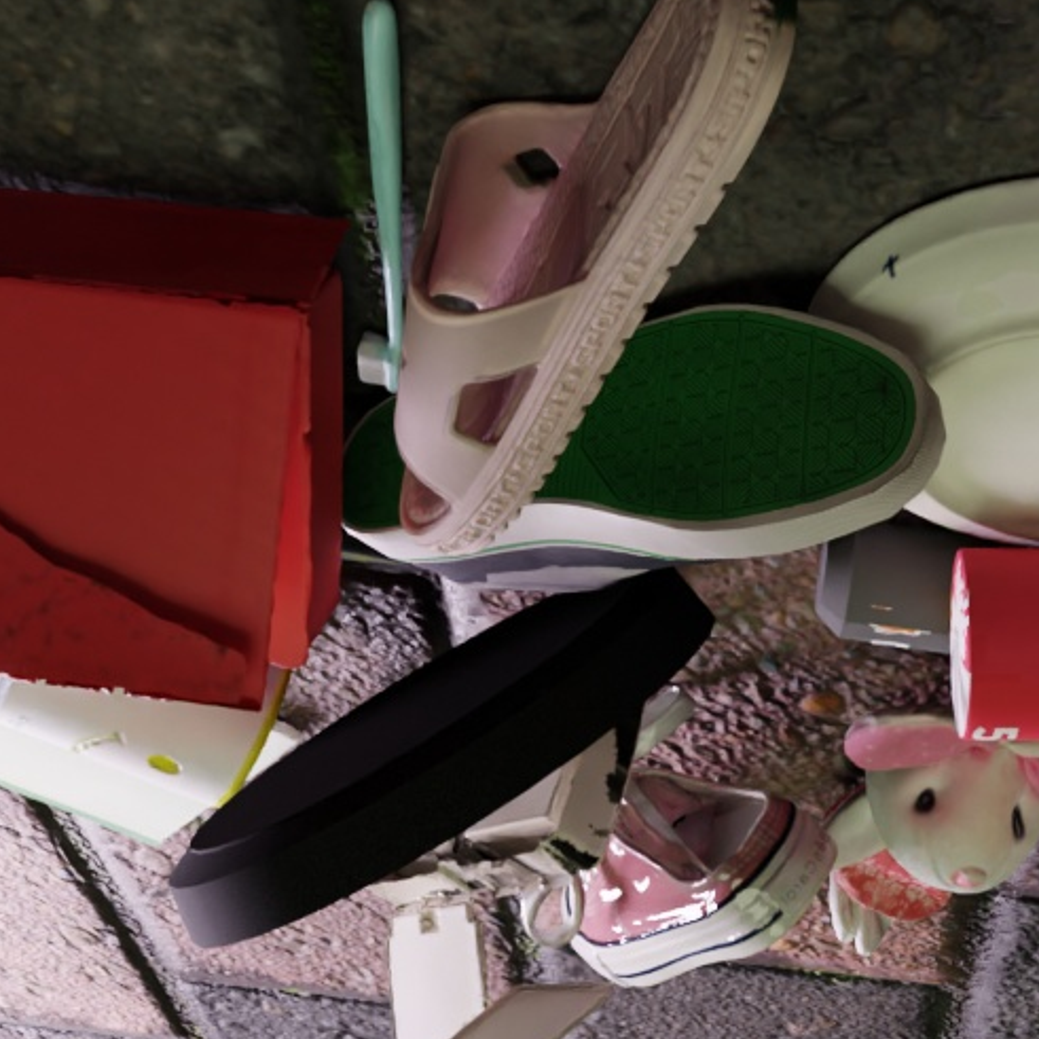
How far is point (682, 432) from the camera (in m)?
0.63
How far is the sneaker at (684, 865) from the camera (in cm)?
87.6
